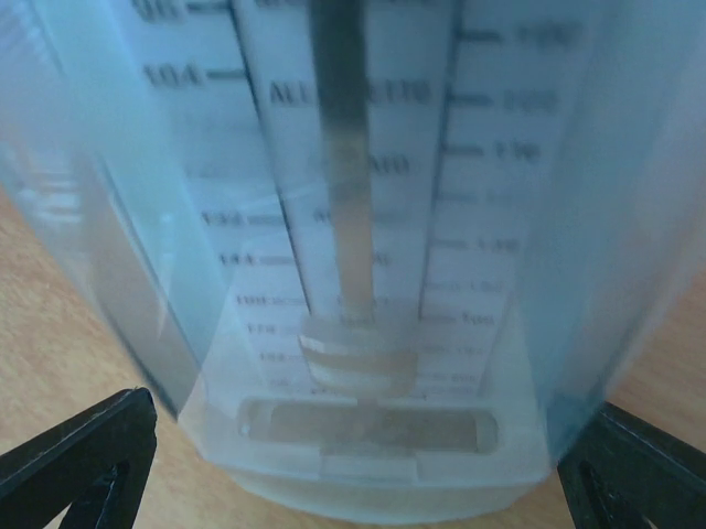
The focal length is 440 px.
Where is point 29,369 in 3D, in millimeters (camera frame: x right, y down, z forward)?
(-129, 44, 173)

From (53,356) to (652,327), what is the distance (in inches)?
9.34

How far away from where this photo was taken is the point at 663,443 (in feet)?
0.219

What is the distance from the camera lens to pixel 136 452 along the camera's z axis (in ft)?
0.286

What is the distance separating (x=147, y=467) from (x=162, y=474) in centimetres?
6.9

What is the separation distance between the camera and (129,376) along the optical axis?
0.169 m

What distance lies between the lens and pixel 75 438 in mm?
70

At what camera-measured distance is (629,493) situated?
7.1cm

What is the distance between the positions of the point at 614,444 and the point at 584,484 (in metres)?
0.015

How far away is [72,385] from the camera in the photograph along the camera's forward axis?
168 mm

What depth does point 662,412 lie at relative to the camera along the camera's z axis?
150 mm

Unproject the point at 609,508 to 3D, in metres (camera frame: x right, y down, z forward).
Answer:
(0.047, 0.045, 0.078)

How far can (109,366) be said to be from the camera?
0.562ft

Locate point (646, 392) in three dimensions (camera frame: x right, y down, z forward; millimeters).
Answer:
(106, 47, 154)

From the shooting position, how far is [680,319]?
16.6 centimetres
